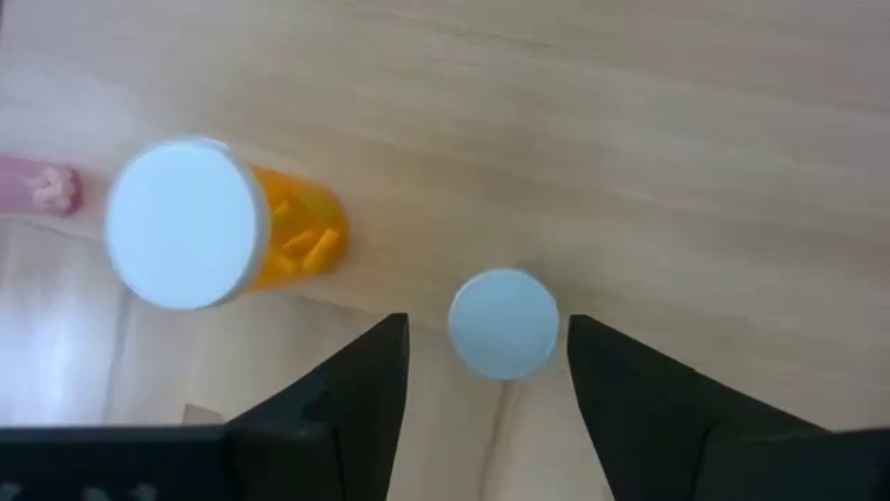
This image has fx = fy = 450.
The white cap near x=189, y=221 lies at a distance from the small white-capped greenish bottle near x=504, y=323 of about 0.08 m.
